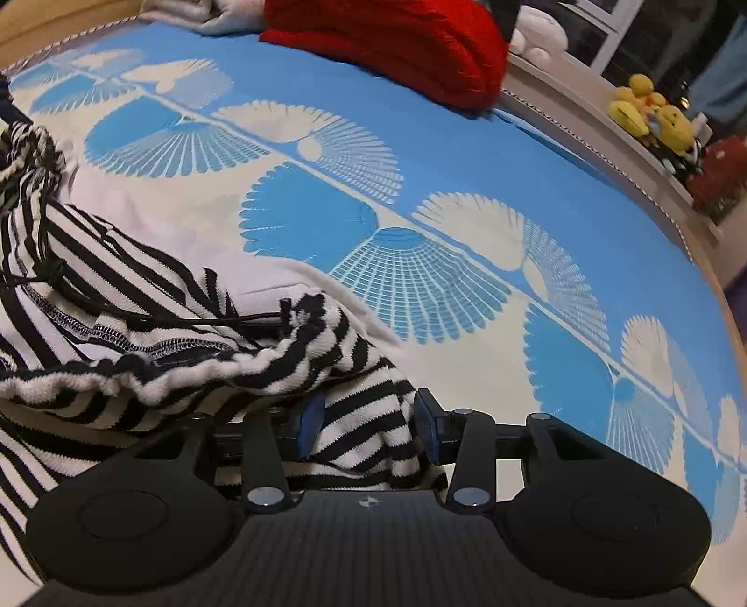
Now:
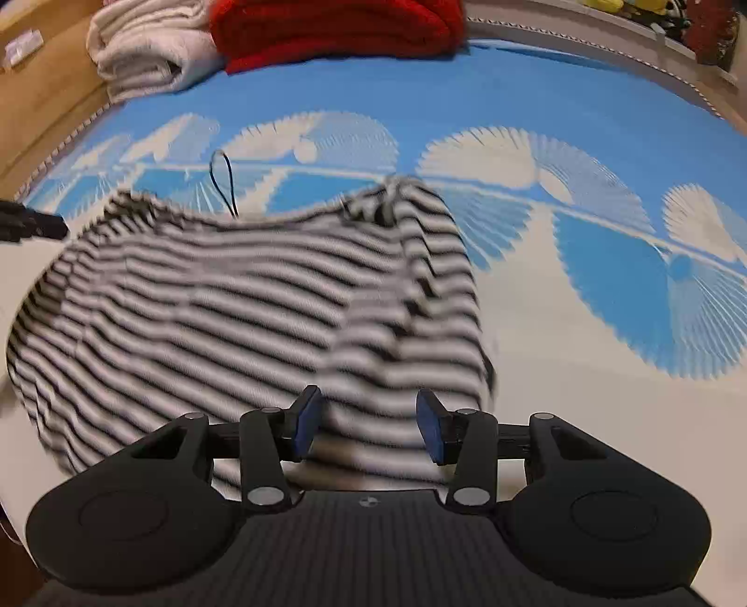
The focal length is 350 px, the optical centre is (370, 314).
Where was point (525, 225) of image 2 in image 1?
[501, 307]
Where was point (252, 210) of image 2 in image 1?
[236, 184]
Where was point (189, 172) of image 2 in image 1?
[185, 118]
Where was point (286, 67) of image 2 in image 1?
[317, 58]
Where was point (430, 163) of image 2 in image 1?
[429, 212]
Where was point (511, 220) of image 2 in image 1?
[489, 297]
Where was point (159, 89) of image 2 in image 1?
[189, 24]
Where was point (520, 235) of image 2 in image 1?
[494, 314]
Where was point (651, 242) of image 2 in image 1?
[605, 360]
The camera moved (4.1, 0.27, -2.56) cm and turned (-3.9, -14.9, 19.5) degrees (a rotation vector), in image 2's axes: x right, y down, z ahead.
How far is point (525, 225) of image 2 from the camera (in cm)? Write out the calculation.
In image 1: (501, 307)
Lens distortion: too large to triangulate
Estimated depth ~ 29.6 cm
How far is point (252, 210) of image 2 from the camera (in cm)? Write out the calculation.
In image 1: (236, 184)
Lens distortion: too large to triangulate
Estimated depth ~ 35.2 cm
